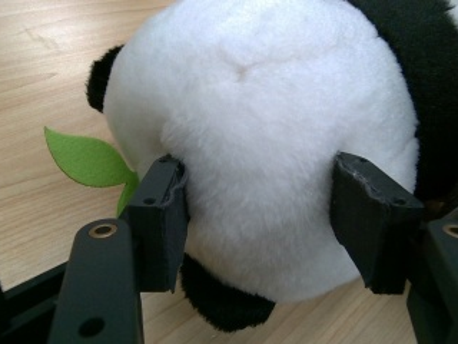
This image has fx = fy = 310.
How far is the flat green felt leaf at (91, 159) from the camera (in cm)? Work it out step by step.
Actual size ≈ 3.0 cm
Edge pixels: (74, 181), (105, 142)
Size in pixels = √((105 − 74)² + (181 − 142)²) = 50 px
Distance from the camera = focal length × actual size ÷ size in pixels = 310 × 3.0 ÷ 50 = 18.6 cm
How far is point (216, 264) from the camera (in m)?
0.096
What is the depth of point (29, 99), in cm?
18.9
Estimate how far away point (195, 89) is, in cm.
9.3
